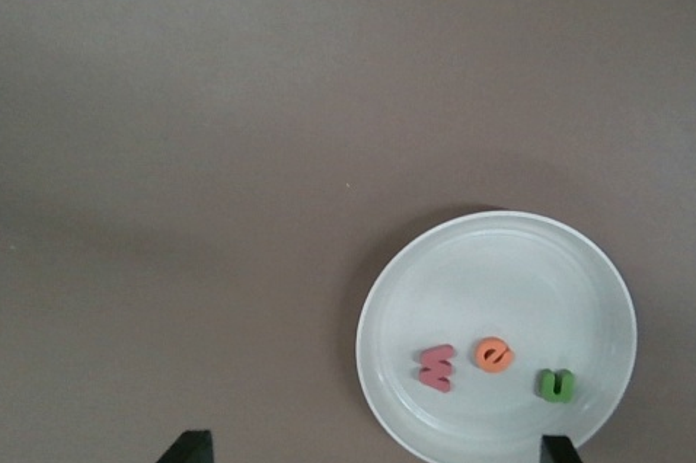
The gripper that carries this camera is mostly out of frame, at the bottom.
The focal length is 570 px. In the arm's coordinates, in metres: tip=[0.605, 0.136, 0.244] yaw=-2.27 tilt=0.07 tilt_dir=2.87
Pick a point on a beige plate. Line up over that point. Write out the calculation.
Beige plate: pixel (510, 268)
Going straight down, the gripper lands at: (389, 273)
Error right in the picture ≈ 0.085 m
Error up in the picture ≈ -0.003 m
Picture right, in the arm's axes = (cos(yaw), sin(yaw)) = (cos(-2.27), sin(-2.27)) = (-0.644, -0.765)
Picture up, in the arm's axes = (-sin(yaw), cos(yaw)) = (0.765, -0.644)
Move = error right · picture right + error up · picture up = 0.085 · (-0.644, -0.765) + (-0.003) · (0.765, -0.644) = (-0.057, -0.063) m
New position = tip + move = (0.605, 0.136) + (-0.057, -0.063) = (0.548, 0.073) m
Distance to move = √((-0.057)² + (-0.063)²) = 0.085 m
Lined up before moving (within 0.02 m)? 0.085 ≥ 0.02, so no
